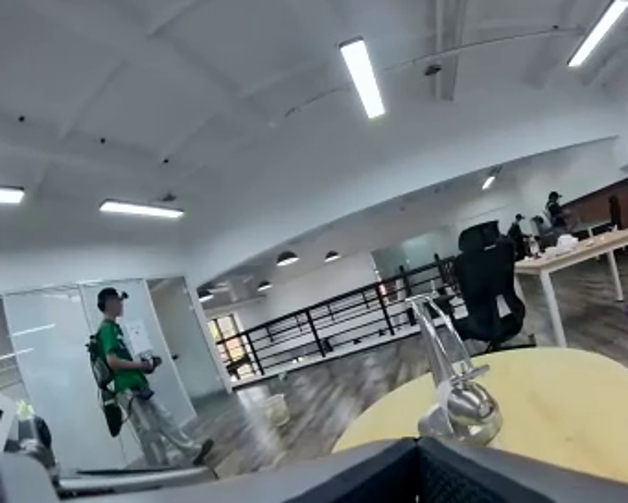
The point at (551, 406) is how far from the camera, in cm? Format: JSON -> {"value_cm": 28}
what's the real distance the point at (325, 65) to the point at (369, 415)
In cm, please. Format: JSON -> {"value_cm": 376}
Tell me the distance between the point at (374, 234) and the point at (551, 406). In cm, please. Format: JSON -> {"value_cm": 504}
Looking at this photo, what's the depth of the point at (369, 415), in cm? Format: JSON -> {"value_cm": 59}
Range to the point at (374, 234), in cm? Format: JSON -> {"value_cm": 524}
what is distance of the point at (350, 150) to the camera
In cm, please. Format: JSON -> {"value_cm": 442}
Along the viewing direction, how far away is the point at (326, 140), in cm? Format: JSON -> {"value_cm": 453}
